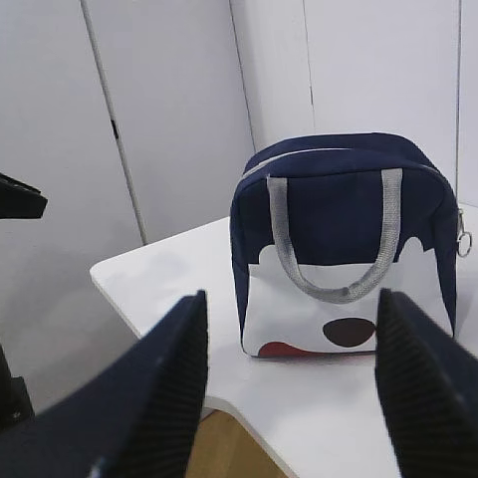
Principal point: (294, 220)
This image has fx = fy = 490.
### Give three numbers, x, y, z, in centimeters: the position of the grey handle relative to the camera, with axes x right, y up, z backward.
(6.4, -6.1, -44.5)

